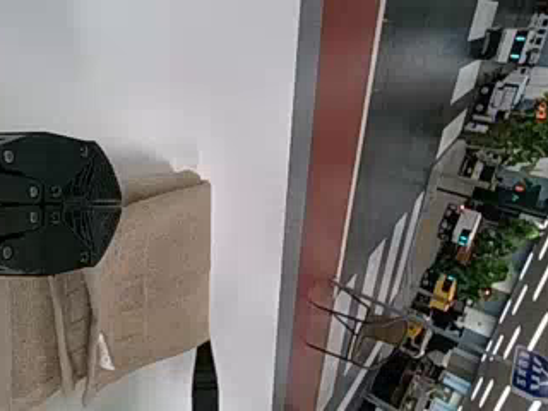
nearest pick (the spot at pixel [341, 71], the spot at pixel [124, 132]) - the spot at pixel [124, 132]
distance from the spot at pixel [341, 71] to the spot at pixel [124, 132] - 246 centimetres
the spot at pixel [530, 173] range from camera - 822 centimetres
more distant: the spot at pixel [196, 225] or the spot at pixel [475, 156] - the spot at pixel [475, 156]
depth excess of the spot at pixel [232, 357] over the spot at pixel [57, 322] - 33 centimetres
3D distance between the spot at pixel [475, 156] and the spot at pixel [196, 225] - 891 centimetres
